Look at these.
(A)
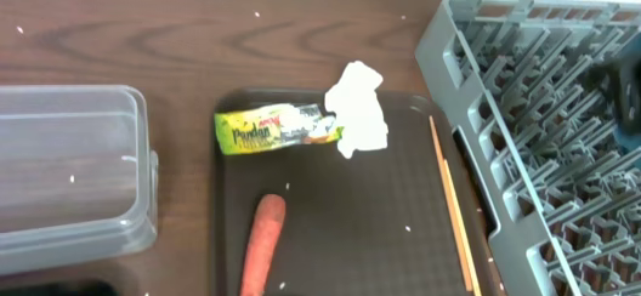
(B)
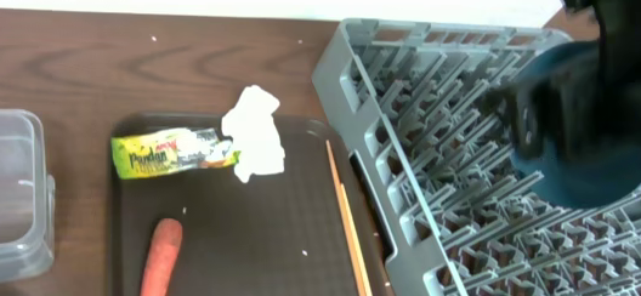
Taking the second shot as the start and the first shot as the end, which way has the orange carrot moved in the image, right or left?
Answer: right
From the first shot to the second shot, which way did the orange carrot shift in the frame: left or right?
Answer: left
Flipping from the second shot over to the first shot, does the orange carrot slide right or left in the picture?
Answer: right
